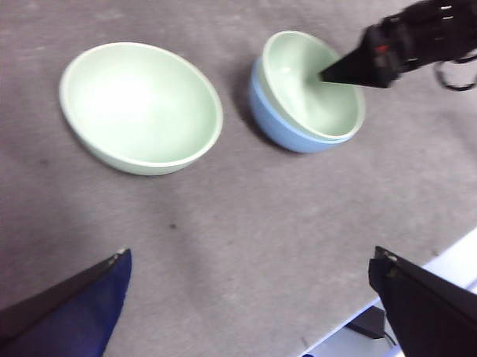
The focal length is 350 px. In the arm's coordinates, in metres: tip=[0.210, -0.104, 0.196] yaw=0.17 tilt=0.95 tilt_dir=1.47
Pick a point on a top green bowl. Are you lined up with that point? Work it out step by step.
Top green bowl: at (326, 109)
Where the gripper would land if lowered straight down: (170, 339)
Offset right in the picture ≈ 0.161 m
Offset up in the picture ≈ 0.275 m
Picture right, in the arm's axes = (cos(yaw), sin(yaw)) = (cos(0.17), sin(0.17)) = (0.986, 0.169)
Picture up, in the arm's axes = (-sin(yaw), cos(yaw)) = (-0.169, 0.986)
Move = offset right × picture right + offset up × picture up = 0.161 × (0.986, 0.169) + 0.275 × (-0.169, 0.986) = (0.112, 0.298) m
Goal = tip + move = (0.210, -0.104) + (0.112, 0.298) = (0.322, 0.194) m
Length of the move = √(0.112² + 0.298²) = 0.318 m
Lined up (within 0.02 m)? 0.318 ≥ 0.02, so no
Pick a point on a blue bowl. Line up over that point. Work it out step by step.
Blue bowl: at (275, 127)
Where the gripper would land if lowered straight down: (170, 339)
Offset right in the picture ≈ 0.079 m
Offset up in the picture ≈ 0.206 m
Picture right, in the arm's axes = (cos(yaw), sin(yaw)) = (cos(0.17), sin(0.17)) = (0.986, 0.169)
Picture up, in the arm's axes = (-sin(yaw), cos(yaw)) = (-0.169, 0.986)
Move = offset right × picture right + offset up × picture up = 0.079 × (0.986, 0.169) + 0.206 × (-0.169, 0.986) = (0.043, 0.216) m
Goal = tip + move = (0.210, -0.104) + (0.043, 0.216) = (0.253, 0.112) m
Length of the move = √(0.043² + 0.216²) = 0.220 m
Lined up before moving (within 0.02 m)? 0.220 ≥ 0.02, so no
